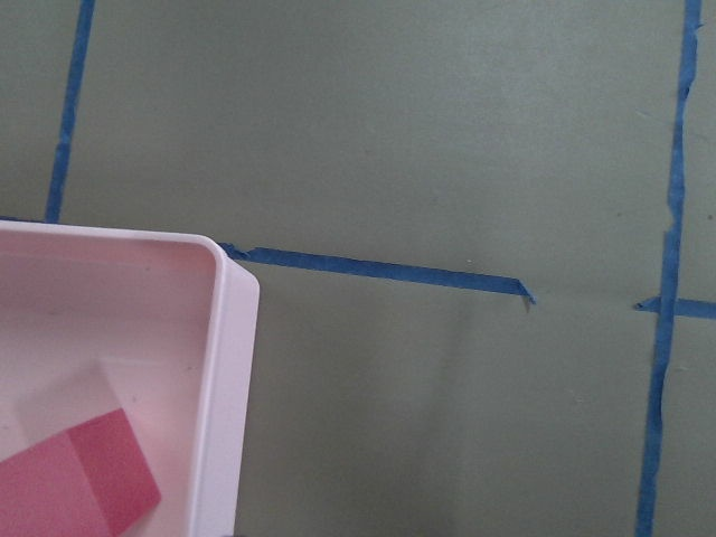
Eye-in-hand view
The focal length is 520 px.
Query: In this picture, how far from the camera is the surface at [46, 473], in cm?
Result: 26.8 cm
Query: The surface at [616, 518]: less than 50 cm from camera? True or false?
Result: true
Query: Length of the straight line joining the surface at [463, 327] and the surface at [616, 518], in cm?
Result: 14.5 cm
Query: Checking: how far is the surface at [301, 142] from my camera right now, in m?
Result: 0.341 m
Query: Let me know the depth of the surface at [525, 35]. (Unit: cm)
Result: 33.9 cm
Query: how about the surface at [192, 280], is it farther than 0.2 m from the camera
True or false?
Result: true
